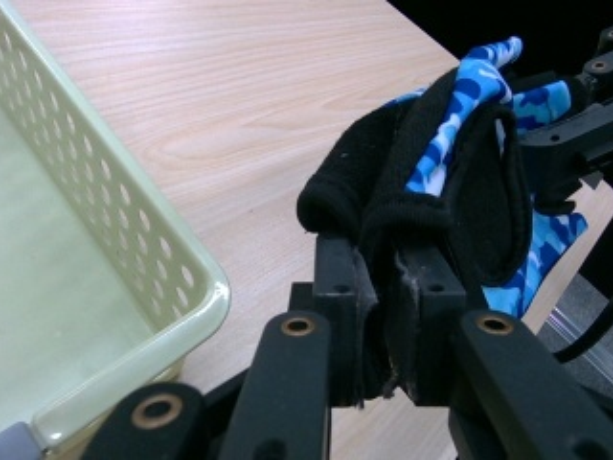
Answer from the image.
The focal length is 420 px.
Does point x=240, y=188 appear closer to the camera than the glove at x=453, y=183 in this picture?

No

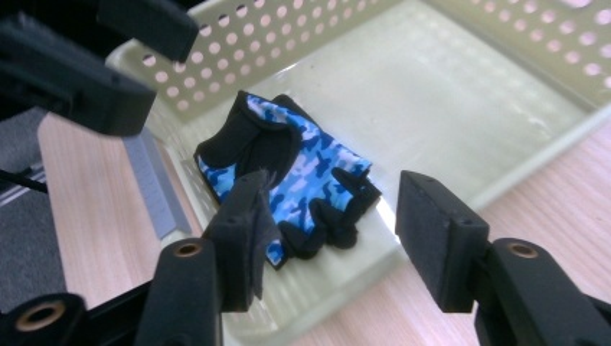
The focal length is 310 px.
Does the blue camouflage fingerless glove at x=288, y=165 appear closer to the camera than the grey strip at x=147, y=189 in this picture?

No

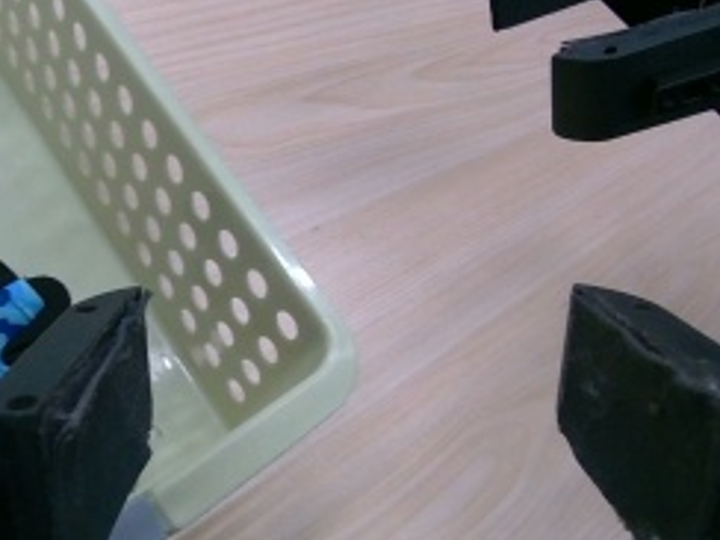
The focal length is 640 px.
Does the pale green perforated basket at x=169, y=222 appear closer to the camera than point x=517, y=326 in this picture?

Yes

